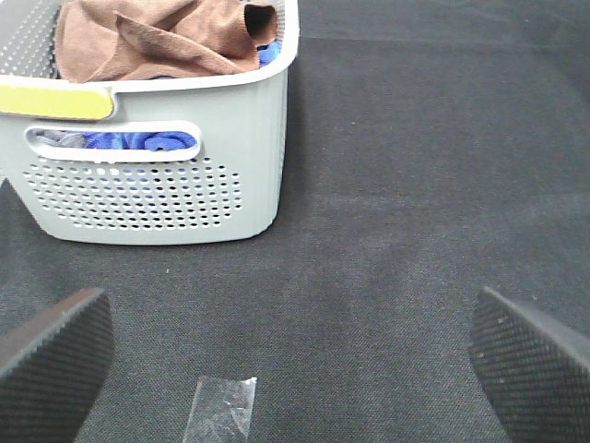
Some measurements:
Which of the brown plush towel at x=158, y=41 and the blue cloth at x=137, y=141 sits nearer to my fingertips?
the blue cloth
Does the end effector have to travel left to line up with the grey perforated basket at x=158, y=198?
yes
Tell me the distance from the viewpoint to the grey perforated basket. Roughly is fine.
roughly 375 mm
